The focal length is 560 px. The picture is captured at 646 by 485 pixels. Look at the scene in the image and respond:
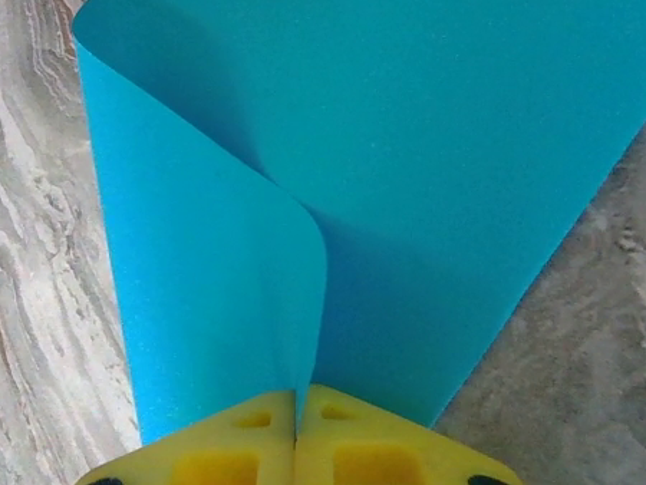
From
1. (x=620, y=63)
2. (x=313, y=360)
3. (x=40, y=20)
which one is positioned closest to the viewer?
(x=620, y=63)

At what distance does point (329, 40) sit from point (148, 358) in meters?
0.07

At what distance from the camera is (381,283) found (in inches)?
3.34

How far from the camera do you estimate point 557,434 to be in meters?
0.08

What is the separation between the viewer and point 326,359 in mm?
90

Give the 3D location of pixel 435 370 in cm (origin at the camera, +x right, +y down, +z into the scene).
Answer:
(1.6, 1.9, 8.4)

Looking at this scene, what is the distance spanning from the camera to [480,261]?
7.9 centimetres

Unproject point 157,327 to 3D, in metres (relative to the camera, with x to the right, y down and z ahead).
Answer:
(-0.032, 0.016, 0.106)

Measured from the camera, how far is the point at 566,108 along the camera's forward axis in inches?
2.85

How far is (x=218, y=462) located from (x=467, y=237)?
0.04 metres

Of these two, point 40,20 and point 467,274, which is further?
point 40,20

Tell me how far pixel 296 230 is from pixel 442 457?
0.127 feet

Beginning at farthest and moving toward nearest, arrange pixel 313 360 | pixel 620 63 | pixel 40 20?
pixel 40 20 > pixel 313 360 > pixel 620 63

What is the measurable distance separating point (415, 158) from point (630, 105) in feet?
0.09

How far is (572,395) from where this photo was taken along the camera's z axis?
3.09 inches

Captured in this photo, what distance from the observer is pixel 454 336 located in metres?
0.08

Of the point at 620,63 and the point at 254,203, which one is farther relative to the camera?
the point at 254,203

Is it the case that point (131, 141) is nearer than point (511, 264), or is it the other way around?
point (511, 264)

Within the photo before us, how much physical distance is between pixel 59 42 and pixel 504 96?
0.10m

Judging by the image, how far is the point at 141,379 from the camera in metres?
0.11

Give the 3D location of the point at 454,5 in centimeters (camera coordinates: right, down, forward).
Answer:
(1.8, -3.3, 7.7)

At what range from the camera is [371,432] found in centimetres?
7.7

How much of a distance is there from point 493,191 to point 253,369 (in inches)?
1.96
